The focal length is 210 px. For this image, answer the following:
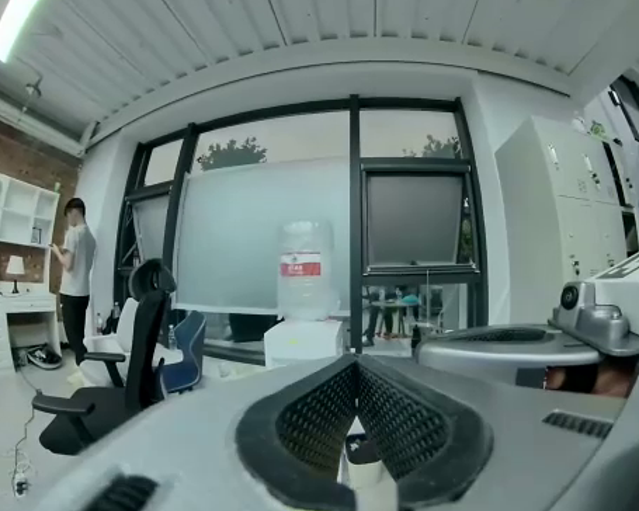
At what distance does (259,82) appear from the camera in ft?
4.91

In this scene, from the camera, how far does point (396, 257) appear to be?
1.53 metres

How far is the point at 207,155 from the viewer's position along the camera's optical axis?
197.2 cm

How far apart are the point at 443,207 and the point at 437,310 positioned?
91.5 centimetres

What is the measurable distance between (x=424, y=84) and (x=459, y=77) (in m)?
0.30

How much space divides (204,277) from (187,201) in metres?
0.77

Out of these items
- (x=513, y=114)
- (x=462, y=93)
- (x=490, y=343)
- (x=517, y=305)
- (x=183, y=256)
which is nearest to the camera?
(x=490, y=343)

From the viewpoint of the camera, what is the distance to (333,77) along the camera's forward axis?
1419 millimetres

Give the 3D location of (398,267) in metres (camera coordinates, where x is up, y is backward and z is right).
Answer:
(-0.084, -1.387, 0.536)

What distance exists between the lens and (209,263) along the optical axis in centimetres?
180.3

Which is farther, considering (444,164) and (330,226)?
(444,164)

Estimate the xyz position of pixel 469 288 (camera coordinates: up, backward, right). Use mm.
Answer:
(-267, -1391, 1157)

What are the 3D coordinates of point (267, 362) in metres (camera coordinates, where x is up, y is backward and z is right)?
(-0.450, -0.847, -0.227)

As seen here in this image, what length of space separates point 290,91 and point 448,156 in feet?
4.87

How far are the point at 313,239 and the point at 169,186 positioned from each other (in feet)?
6.34

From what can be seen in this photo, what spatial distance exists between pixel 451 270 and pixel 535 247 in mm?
597

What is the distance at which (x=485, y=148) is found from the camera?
1125 millimetres

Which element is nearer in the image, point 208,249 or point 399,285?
point 399,285

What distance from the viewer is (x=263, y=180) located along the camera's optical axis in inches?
69.07

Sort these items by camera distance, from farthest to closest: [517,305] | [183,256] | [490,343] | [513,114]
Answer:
1. [183,256]
2. [513,114]
3. [517,305]
4. [490,343]

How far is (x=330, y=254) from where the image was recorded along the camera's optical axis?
957mm

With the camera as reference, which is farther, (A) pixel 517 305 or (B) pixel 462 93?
(B) pixel 462 93

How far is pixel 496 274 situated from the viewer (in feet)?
3.58
